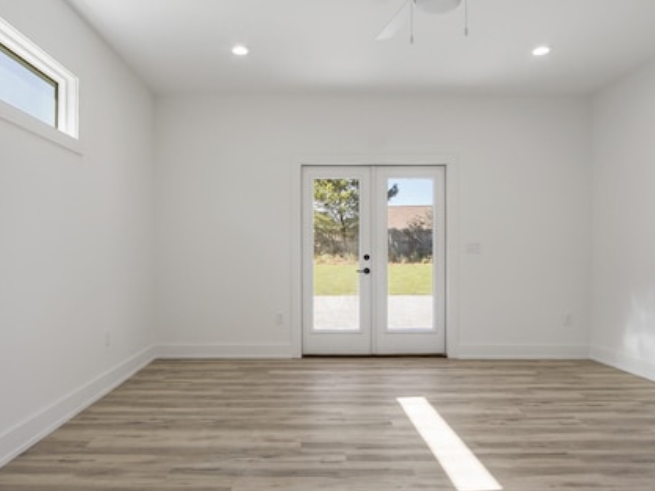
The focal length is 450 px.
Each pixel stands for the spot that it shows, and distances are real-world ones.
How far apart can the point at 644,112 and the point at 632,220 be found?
99 centimetres

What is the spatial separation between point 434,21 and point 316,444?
3.06 m

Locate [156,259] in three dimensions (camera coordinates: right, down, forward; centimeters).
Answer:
(-186, 15, 477)

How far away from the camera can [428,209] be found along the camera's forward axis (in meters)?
5.04

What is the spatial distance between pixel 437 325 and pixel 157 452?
335 centimetres

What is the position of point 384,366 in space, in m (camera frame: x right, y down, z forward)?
(0.56, 1.21, 4.53)

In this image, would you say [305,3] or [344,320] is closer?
[305,3]

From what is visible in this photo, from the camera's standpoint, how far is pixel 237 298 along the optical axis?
4.81 m

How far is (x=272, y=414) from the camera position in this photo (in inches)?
122

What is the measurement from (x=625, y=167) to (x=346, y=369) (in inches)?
132

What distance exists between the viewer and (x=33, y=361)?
2584 millimetres

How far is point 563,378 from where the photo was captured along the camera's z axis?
4.13 m

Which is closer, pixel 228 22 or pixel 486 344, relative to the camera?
pixel 228 22

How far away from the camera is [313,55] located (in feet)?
12.8

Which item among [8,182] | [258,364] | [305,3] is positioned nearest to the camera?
[8,182]

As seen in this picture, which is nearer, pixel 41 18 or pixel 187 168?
pixel 41 18

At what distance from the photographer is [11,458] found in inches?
91.8

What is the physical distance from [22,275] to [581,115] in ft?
17.7

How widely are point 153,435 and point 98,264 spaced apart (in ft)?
4.86

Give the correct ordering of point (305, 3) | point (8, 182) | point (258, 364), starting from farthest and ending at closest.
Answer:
point (258, 364), point (305, 3), point (8, 182)

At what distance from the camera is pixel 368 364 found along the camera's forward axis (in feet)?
15.1

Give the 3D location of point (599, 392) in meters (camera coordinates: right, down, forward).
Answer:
(2.18, 1.19, 3.72)

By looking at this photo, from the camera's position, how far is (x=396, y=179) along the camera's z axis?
5003 mm
